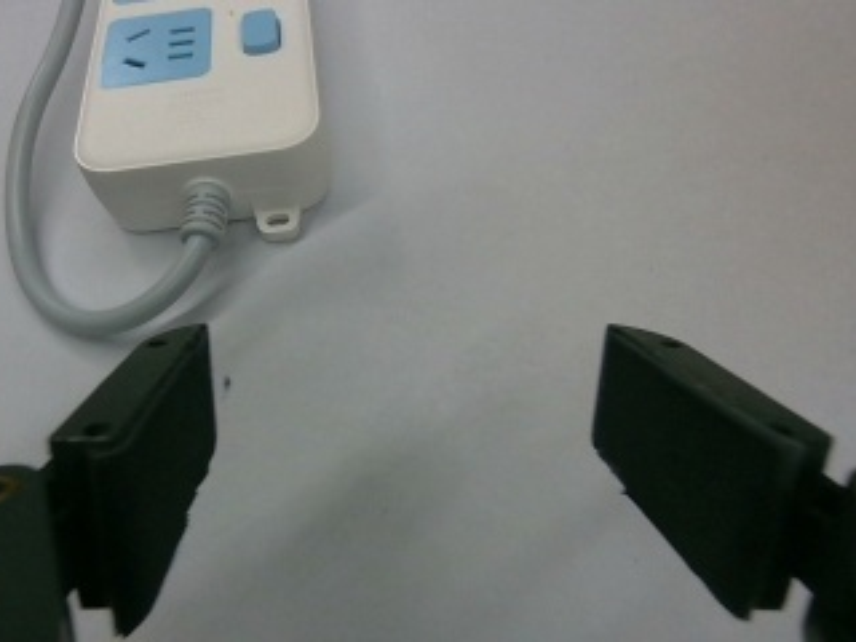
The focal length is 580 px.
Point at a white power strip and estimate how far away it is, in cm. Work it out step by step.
Position in the image: (201, 89)
Opposite edges: (81, 120), (319, 120)
Size in the image = 319 − 81 = 238 px
True size ≈ 6.9 cm
Depth = focal length × true size ÷ size in the image = 580 × 6.9 ÷ 238 = 16.8 cm
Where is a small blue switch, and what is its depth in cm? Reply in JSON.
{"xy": [260, 38], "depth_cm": 17.9}
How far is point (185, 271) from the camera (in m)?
0.16
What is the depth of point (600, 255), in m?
0.17
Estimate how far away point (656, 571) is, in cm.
12.8
